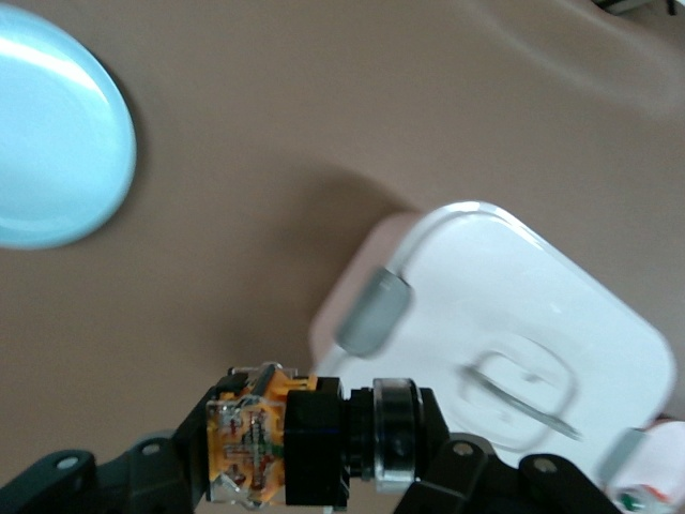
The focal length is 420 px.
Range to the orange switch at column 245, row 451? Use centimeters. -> 12.3 cm.
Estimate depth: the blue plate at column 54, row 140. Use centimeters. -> 35.2 cm.
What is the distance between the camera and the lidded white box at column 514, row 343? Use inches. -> 13.4 in.
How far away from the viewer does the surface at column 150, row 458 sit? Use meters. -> 0.107 m.
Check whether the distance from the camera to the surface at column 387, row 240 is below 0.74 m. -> Yes.
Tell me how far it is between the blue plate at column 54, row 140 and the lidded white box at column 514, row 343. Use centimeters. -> 42.4 cm.
